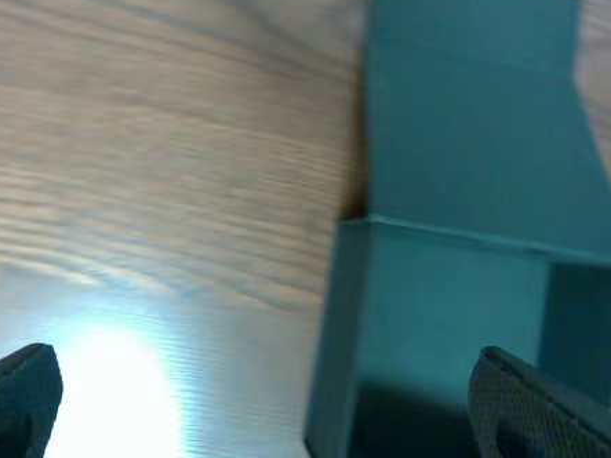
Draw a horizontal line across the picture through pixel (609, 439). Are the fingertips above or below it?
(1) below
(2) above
(2) above
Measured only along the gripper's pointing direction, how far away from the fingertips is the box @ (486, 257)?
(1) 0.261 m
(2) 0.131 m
(1) 0.261 m
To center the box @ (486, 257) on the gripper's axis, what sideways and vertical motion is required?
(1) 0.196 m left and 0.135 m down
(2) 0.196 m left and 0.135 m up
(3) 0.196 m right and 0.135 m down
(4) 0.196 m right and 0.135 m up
(3) 0.196 m right and 0.135 m down
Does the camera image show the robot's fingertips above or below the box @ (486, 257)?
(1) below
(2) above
(1) below
